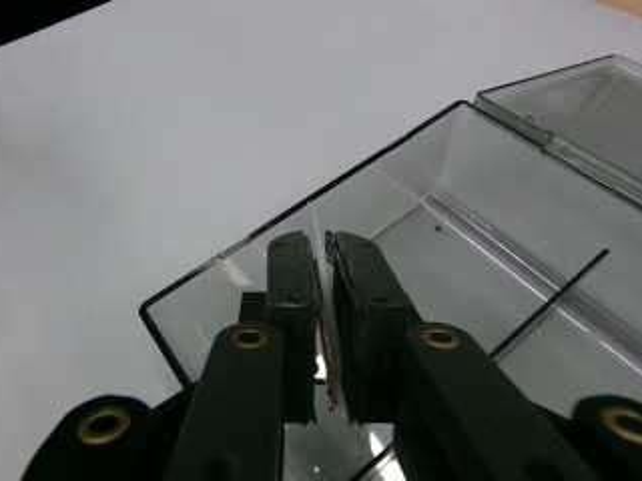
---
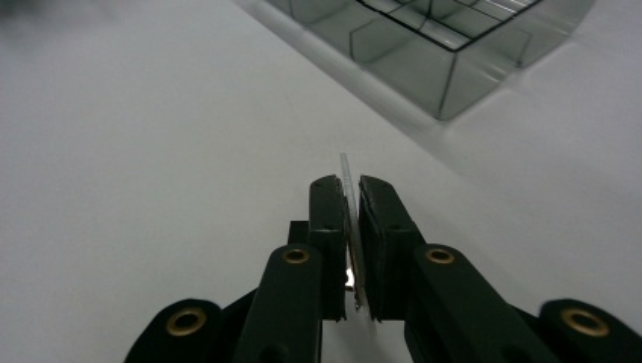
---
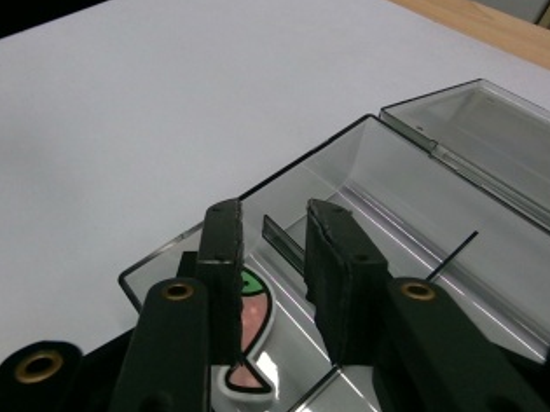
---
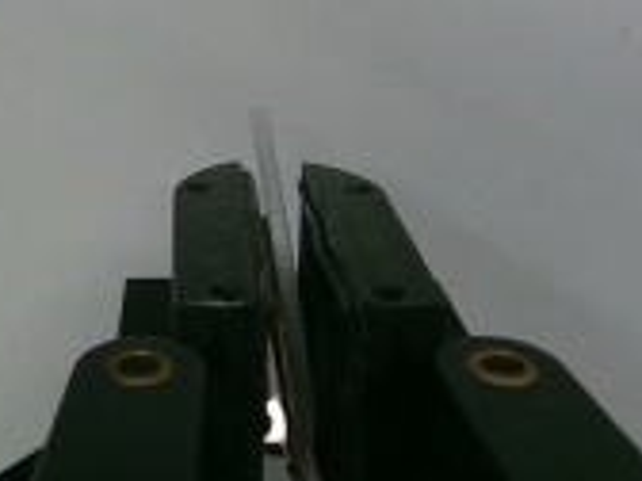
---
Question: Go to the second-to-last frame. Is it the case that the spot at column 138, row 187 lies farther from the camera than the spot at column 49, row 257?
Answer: yes

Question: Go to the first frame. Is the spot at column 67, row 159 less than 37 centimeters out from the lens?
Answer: yes

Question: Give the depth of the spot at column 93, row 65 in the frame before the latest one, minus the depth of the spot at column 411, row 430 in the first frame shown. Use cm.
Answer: 18.8 centimeters

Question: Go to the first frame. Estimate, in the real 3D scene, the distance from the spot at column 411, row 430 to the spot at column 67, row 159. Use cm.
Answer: approximately 20.7 centimeters

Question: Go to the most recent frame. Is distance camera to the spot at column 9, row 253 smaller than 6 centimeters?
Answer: no

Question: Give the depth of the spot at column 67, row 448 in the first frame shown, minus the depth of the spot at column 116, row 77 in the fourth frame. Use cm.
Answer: -9.0 centimeters

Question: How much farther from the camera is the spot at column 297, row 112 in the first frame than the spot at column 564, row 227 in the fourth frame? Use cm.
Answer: 8.1 centimeters

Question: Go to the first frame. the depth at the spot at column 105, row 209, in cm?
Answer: approximately 18.6 centimeters

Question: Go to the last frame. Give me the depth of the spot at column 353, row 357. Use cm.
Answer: approximately 7.8 centimeters

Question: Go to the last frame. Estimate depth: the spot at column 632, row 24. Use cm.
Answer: approximately 16.0 centimeters

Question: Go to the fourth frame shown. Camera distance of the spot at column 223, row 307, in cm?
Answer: approximately 7.7 centimeters

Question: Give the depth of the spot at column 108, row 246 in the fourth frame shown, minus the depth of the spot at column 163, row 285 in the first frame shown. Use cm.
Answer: -3.8 centimeters

